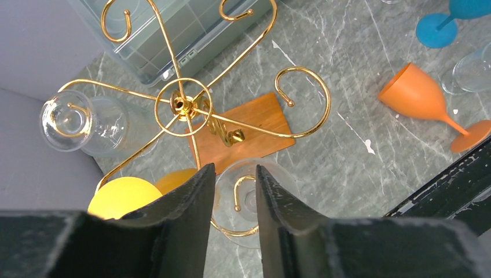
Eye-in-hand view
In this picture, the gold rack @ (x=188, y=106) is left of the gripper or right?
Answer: left
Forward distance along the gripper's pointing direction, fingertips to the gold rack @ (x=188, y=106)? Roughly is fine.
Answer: 0.09 m
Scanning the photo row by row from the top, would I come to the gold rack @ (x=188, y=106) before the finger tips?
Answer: yes
